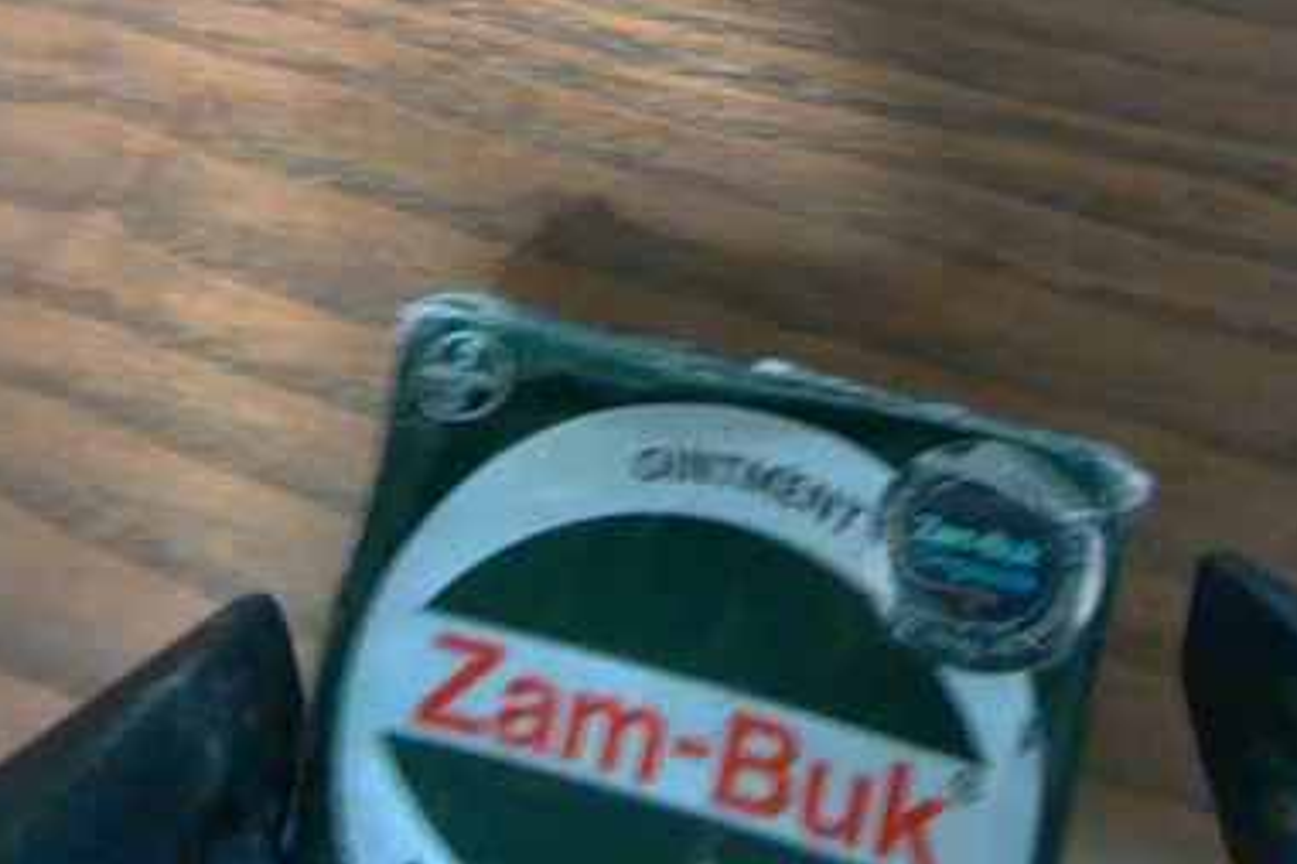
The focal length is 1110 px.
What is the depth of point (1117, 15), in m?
0.119
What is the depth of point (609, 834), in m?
0.083
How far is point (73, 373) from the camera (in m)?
0.125
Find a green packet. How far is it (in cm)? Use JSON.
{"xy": [735, 575], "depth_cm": 8.6}
